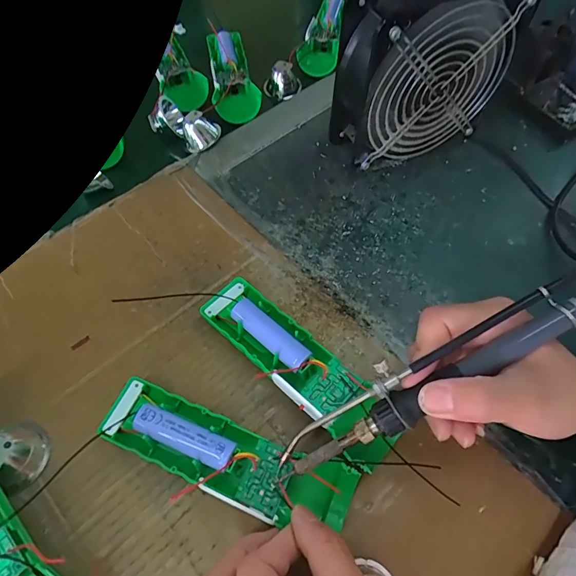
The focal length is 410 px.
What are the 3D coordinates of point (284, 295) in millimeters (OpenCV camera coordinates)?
(-3, 6, 323)

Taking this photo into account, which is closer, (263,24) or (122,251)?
(122,251)

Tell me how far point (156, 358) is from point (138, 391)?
0.100 feet

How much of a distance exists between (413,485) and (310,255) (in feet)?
0.617

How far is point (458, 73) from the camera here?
1.038 ft

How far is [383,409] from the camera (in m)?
0.217

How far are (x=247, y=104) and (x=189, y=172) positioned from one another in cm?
10.1

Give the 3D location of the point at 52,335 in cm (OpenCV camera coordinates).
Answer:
(-17.4, 3.5, 30.0)

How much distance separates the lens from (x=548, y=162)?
402 millimetres

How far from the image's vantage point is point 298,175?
1.260ft

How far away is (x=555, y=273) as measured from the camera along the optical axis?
1.101 ft

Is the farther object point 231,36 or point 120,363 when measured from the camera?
point 231,36

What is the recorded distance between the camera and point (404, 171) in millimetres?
391

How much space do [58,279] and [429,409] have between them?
11.19 inches

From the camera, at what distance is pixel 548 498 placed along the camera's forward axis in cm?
26.1

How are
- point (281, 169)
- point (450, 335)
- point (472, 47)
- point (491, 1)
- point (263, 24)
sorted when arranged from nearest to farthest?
1. point (450, 335)
2. point (491, 1)
3. point (472, 47)
4. point (281, 169)
5. point (263, 24)

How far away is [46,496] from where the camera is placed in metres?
0.251

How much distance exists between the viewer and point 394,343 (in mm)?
314

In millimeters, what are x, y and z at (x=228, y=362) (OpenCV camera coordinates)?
(-44, 54, 297)

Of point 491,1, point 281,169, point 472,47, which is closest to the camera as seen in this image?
point 491,1

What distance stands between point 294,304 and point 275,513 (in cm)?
14.7

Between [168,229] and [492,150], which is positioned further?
[492,150]

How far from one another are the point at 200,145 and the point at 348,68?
155mm
